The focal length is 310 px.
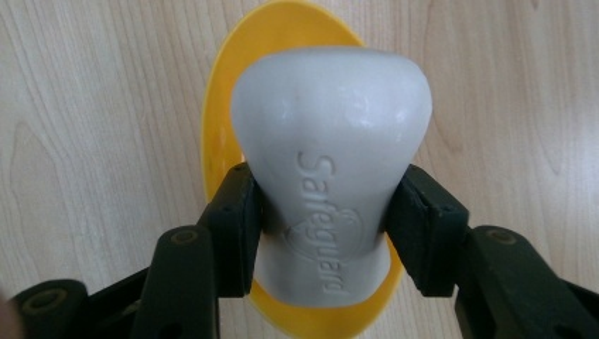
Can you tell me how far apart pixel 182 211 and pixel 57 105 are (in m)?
0.080

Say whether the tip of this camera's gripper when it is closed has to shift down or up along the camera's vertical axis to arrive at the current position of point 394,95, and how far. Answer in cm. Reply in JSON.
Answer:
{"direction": "up", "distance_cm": 2.3}

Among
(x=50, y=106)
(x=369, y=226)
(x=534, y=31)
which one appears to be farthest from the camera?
(x=534, y=31)

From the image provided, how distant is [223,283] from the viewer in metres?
0.072

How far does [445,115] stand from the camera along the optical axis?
171mm

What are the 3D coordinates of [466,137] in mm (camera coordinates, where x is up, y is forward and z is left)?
(18, 173, -95)

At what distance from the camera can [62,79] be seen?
150 mm

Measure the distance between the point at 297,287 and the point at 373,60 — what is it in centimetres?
6.7

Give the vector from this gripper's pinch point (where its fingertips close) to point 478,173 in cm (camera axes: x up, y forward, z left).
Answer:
(0.4, 6.3, -9.4)

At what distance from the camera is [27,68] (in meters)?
0.149

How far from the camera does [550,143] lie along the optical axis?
7.03 inches

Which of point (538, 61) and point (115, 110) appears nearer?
point (115, 110)

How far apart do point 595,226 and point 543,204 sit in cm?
3.8

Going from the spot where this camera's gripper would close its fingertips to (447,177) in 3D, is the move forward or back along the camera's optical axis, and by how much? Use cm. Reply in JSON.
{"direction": "forward", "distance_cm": 6.2}

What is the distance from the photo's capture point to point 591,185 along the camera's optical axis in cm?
18.3

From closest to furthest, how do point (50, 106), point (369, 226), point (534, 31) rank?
1. point (369, 226)
2. point (50, 106)
3. point (534, 31)

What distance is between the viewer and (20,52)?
0.485 feet

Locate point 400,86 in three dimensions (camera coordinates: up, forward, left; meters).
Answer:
(0.019, 0.071, -0.024)

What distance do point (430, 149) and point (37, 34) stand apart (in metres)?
0.209

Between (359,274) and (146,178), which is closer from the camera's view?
(359,274)

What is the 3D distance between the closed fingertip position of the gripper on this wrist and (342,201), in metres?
0.034

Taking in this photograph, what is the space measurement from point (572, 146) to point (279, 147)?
0.198 m

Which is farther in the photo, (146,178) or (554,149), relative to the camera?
(554,149)

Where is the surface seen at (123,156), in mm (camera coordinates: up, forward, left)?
(7, 156, 89)

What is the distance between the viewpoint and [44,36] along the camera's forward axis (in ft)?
0.487

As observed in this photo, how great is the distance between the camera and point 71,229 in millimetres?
155

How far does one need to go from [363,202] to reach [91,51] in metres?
0.155
